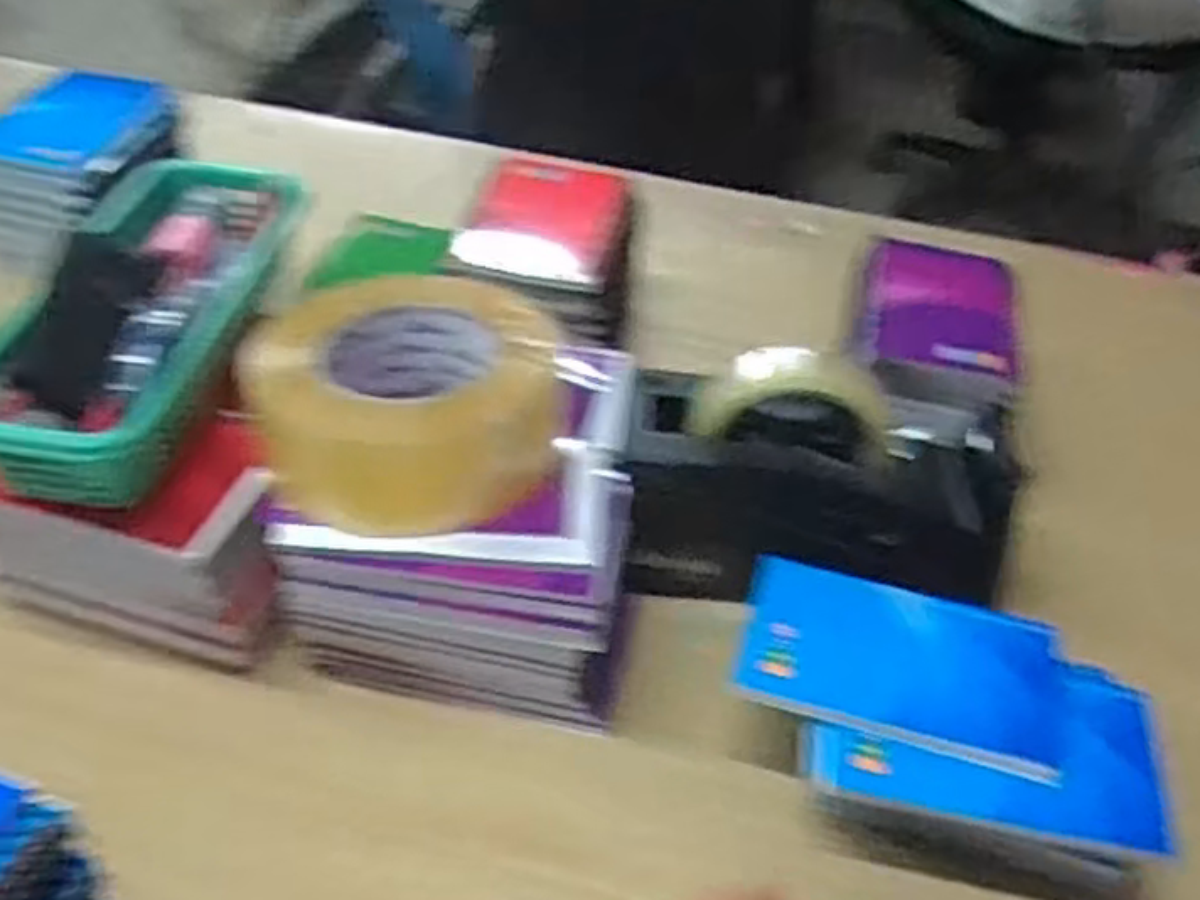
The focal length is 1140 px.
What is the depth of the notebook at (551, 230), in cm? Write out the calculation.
Endpoints: (472, 209), (622, 235)
Physical span ~ 9.2 cm
Apparent span = sqrt((622 - 472)**2 + (235 - 209)**2) = 152 px
Distance from the camera = focal length * physical span / apparent span = 1140 * 9.2 / 152 = 69.0 cm
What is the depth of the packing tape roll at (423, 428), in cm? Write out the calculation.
Endpoints: (240, 399), (563, 399)
Physical span ~ 13.9 cm
Apparent span = 563 - 240 = 323 px
Distance from the camera = focal length * physical span / apparent span = 1140 * 13.9 / 323 = 49.1 cm
